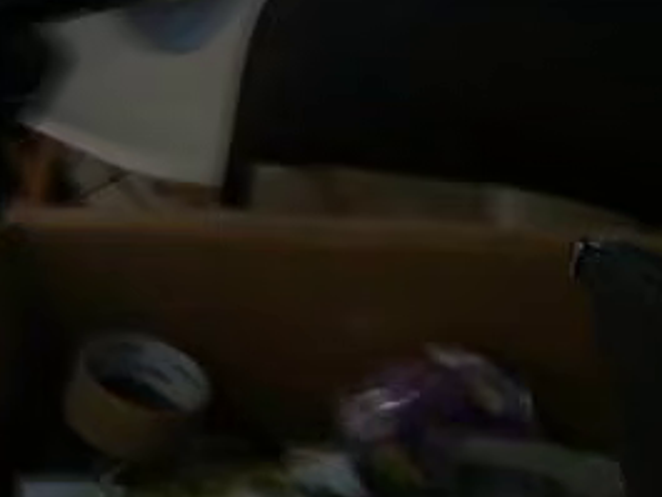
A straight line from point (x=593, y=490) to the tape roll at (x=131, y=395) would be 207 millimeters long.
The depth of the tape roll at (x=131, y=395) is 489 millimeters.
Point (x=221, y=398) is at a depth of 527 millimeters.
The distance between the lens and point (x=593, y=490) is 434 millimeters.
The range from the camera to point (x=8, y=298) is 479 millimeters.
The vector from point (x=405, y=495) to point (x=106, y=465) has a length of 135 millimeters.
